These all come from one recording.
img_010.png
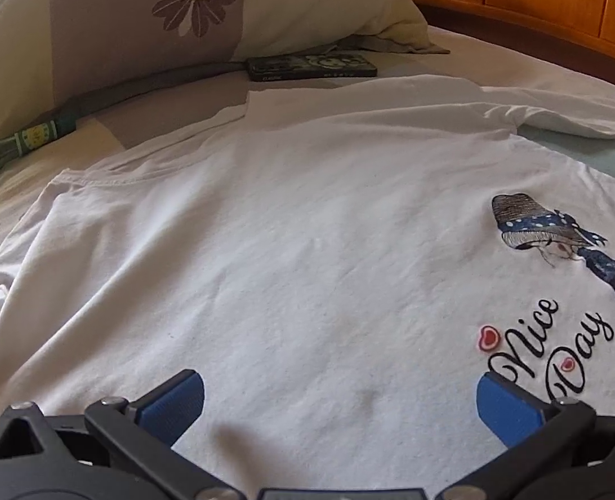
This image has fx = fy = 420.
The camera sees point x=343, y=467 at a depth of 13 centimeters.
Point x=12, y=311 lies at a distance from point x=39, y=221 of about 12 centimeters.
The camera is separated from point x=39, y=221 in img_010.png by 27 centimeters.
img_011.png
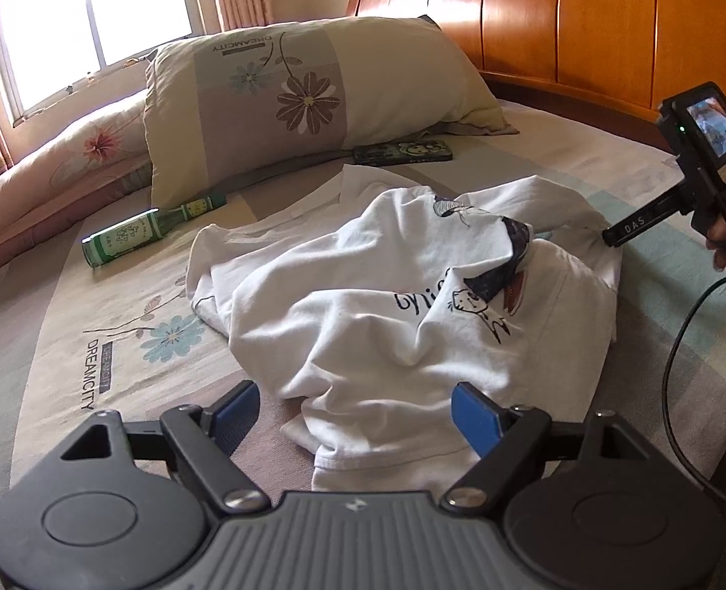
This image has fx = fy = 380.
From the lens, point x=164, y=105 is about 52 centimeters away.
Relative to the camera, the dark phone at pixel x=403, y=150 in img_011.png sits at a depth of 60 centimeters.
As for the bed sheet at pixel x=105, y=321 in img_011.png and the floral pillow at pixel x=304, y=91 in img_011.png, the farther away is the floral pillow.
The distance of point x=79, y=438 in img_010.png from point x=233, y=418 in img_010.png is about 8 centimeters.
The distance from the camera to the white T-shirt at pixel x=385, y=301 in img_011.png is 25 centimeters.
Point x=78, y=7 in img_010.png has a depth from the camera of 37 centimeters.
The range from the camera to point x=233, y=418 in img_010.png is 15 centimeters.
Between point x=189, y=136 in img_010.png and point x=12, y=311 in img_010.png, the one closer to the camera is point x=12, y=311 in img_010.png.
